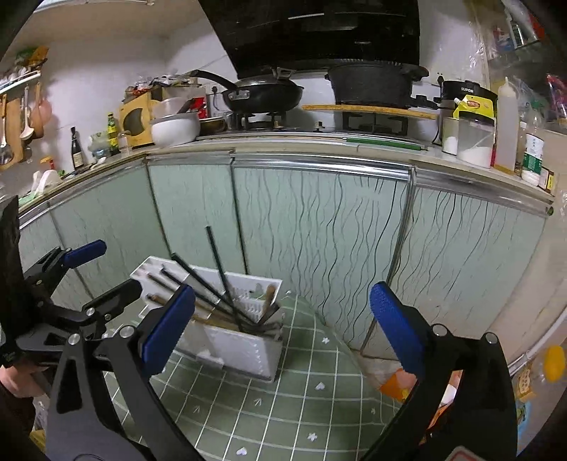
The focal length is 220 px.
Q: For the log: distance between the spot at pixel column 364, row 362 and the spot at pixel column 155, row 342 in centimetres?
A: 86.6
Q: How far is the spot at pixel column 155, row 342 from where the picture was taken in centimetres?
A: 6.6
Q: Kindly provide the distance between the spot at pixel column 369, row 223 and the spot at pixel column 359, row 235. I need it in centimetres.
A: 3.9
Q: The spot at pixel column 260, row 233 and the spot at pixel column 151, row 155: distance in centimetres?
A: 54.4
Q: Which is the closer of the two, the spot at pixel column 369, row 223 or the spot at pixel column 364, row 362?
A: spot at pixel column 369, row 223
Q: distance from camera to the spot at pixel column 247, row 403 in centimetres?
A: 27.0
